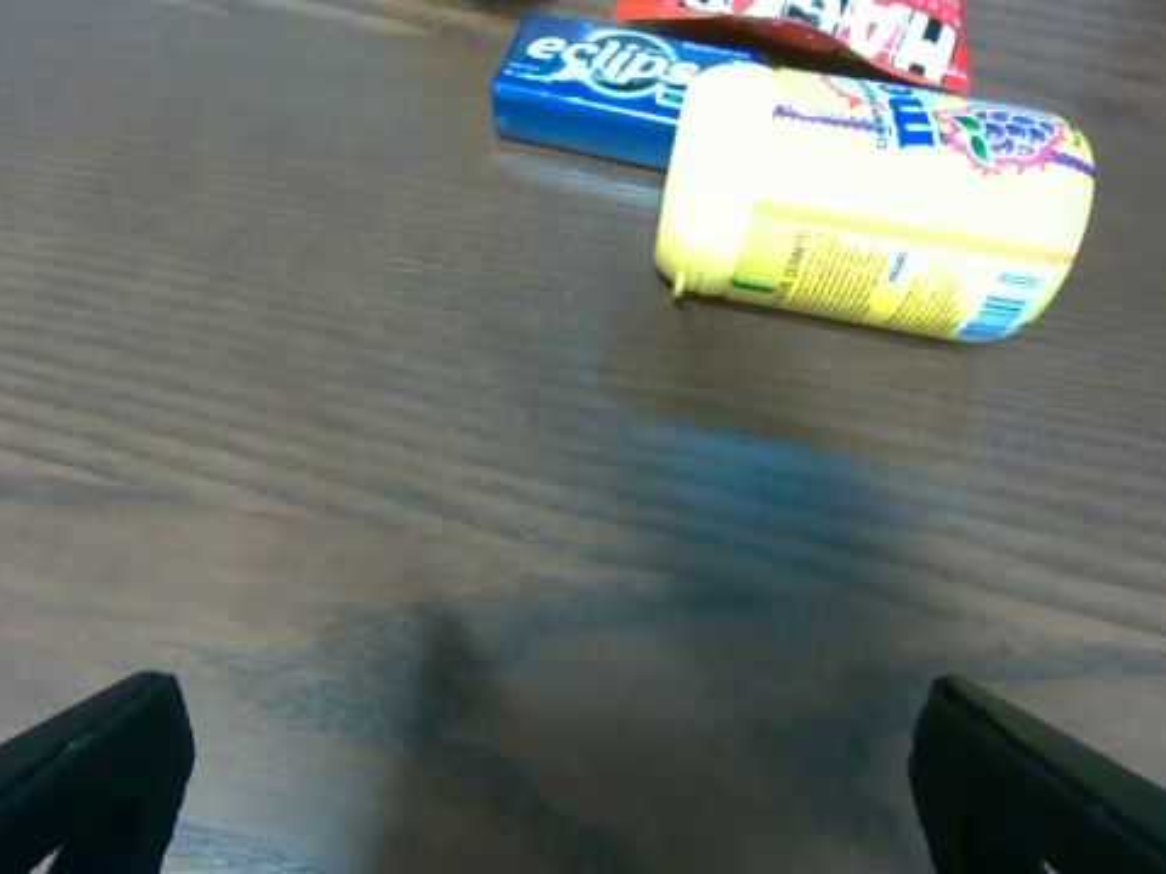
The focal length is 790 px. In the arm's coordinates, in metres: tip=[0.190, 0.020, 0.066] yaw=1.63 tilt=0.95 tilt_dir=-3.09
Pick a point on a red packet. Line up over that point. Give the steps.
Red packet: at (904, 35)
Spot straight below the gripper: (535, 779)
Offset right in the image ≈ 0.113 m
Offset up in the image ≈ 0.213 m
Image right, in the arm's axes = (cos(yaw), sin(yaw)) = (cos(1.63), sin(1.63)) = (-0.059, 0.998)
Image up, in the arm's axes = (-sin(yaw), cos(yaw)) = (-0.998, -0.059)
Move = offset right × image right + offset up × image up = 0.113 × (-0.059, 0.998) + 0.213 × (-0.998, -0.059) = (-0.219, 0.100) m
Target = tip + move = (0.190, 0.020) + (-0.219, 0.100) = (-0.029, 0.120) m
Distance to move = √((-0.219)² + 0.100²) = 0.241 m
Already lined up (within 0.02 m)? 0.241 ≥ 0.02, so no
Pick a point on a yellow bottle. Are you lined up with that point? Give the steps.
Yellow bottle: at (875, 205)
Spot straight below the gripper: (535, 779)
Offset right in the image ≈ 0.074 m
Offset up in the image ≈ 0.113 m
Image right, in the arm's axes = (cos(yaw), sin(yaw)) = (cos(1.63), sin(1.63)) = (-0.059, 0.998)
Image up, in the arm's axes = (-sin(yaw), cos(yaw)) = (-0.998, -0.059)
Move = offset right × image right + offset up × image up = 0.074 × (-0.059, 0.998) + 0.113 × (-0.998, -0.059) = (-0.117, 0.067) m
Target = tip + move = (0.190, 0.020) + (-0.117, 0.067) = (0.073, 0.087) m
Distance to move = √((-0.117)² + 0.067²) = 0.135 m
Lined up (within 0.02 m)? 0.135 ≥ 0.02, so no
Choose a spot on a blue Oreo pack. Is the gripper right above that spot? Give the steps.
Blue Oreo pack: at (591, 81)
Spot straight below the gripper: (535, 779)
Offset right in the image ≈ 0.014 m
Offset up in the image ≈ 0.185 m
Image right, in the arm's axes = (cos(yaw), sin(yaw)) = (cos(1.63), sin(1.63)) = (-0.059, 0.998)
Image up, in the arm's axes = (-sin(yaw), cos(yaw)) = (-0.998, -0.059)
Move = offset right × image right + offset up × image up = 0.014 × (-0.059, 0.998) + 0.185 × (-0.998, -0.059) = (-0.185, 0.003) m
Target = tip + move = (0.190, 0.020) + (-0.185, 0.003) = (0.005, 0.023) m
Distance to move = √((-0.185)² + 0.003²) = 0.185 m
Lined up (within 0.02 m)? 0.185 ≥ 0.02, so no
